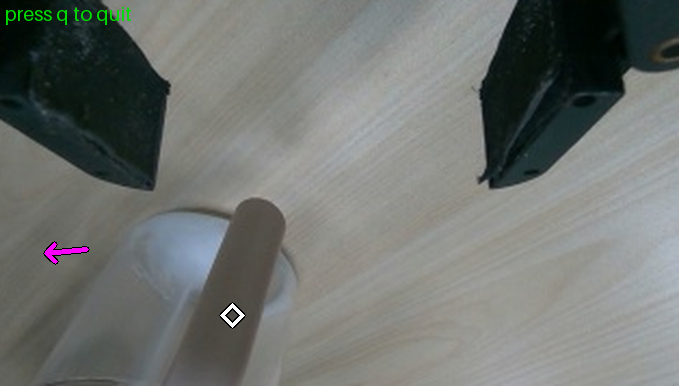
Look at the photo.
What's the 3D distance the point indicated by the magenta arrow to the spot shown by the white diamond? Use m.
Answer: 0.144 m.
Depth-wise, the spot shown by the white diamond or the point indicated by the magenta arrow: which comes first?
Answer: The spot shown by the white diamond.
